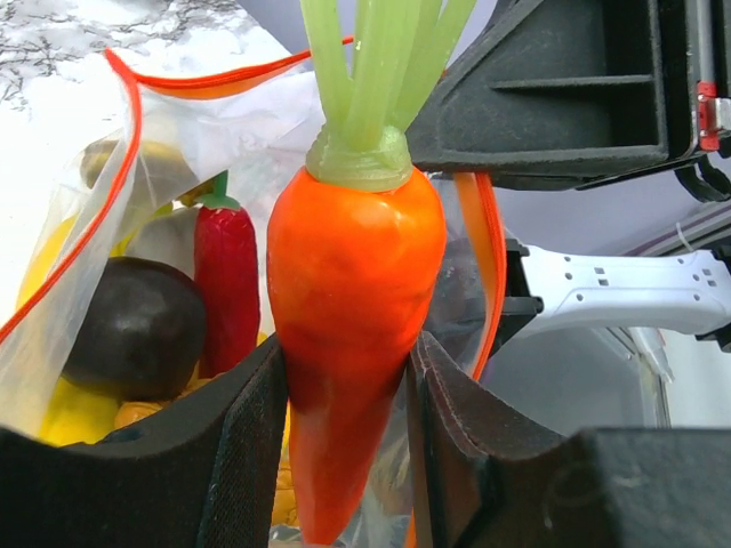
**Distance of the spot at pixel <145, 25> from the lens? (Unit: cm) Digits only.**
44.6

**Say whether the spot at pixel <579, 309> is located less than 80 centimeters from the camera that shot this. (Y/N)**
Y.

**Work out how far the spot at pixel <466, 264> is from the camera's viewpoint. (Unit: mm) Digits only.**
155

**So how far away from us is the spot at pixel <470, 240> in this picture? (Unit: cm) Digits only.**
15.1

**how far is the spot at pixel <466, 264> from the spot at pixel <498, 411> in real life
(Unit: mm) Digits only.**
76

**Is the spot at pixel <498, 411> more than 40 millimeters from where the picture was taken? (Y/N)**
Y.

